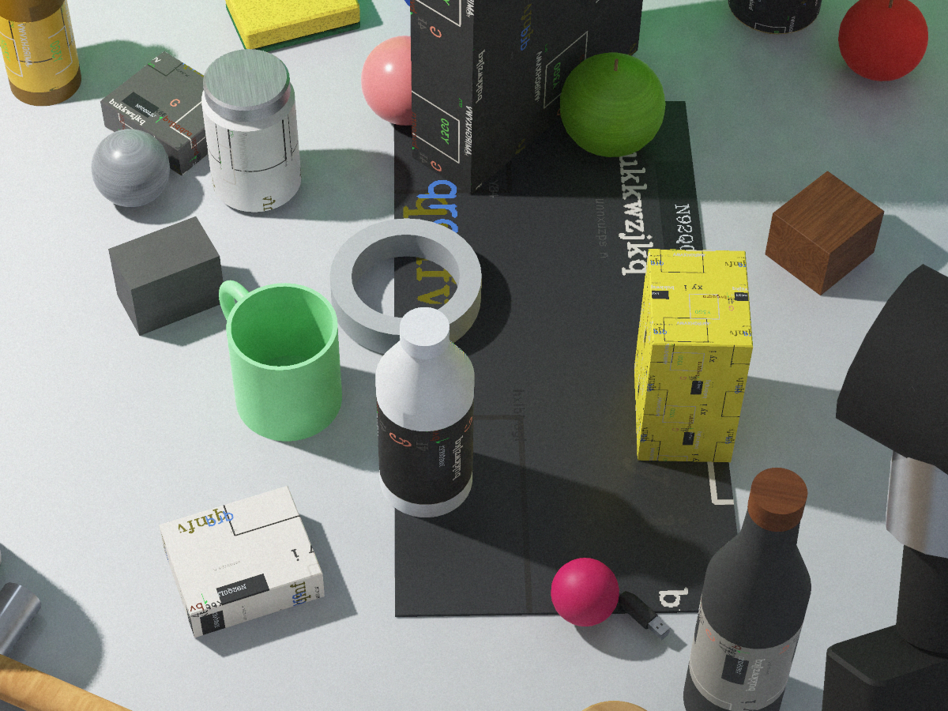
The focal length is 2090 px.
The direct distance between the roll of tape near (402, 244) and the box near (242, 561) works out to 1.0 feet.
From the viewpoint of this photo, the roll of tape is 4.9 feet away.
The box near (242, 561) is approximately 0.3 feet in width.
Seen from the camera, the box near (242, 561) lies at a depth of 4.3 feet.
